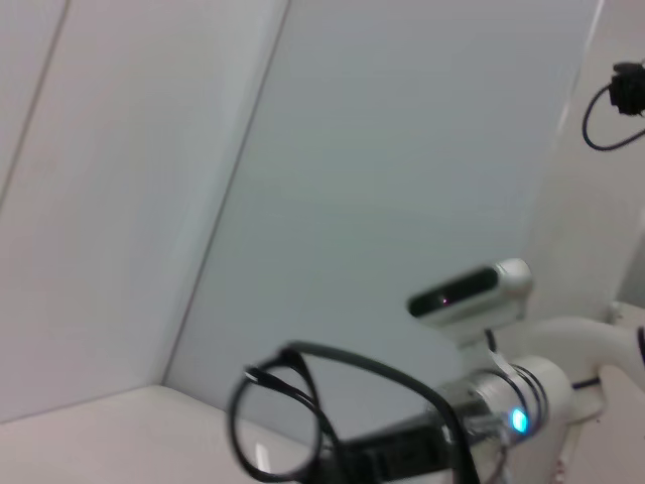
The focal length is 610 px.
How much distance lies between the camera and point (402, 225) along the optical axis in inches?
30.11

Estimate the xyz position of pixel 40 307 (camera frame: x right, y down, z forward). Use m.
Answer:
(-0.244, 0.055, 0.550)

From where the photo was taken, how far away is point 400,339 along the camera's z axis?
2.503ft

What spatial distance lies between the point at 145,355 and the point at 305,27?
0.471 meters

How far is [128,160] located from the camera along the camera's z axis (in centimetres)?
60.4

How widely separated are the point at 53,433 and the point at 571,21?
71.3cm

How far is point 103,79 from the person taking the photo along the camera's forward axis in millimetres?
533

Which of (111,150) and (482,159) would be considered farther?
(482,159)

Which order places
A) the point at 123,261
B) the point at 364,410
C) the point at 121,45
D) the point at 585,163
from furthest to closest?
the point at 585,163, the point at 364,410, the point at 123,261, the point at 121,45

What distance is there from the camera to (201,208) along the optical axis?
2.566ft

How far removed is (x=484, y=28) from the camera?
2.459 ft

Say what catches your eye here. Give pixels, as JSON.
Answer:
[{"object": "glasses", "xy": [272, 424]}]

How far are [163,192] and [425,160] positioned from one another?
31.7 centimetres

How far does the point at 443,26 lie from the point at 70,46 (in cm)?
46.0

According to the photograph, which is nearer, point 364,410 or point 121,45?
point 121,45

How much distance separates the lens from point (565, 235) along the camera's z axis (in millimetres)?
1612

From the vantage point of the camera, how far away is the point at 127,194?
0.619 m

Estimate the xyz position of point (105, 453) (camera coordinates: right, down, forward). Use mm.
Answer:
(-195, 194, 575)
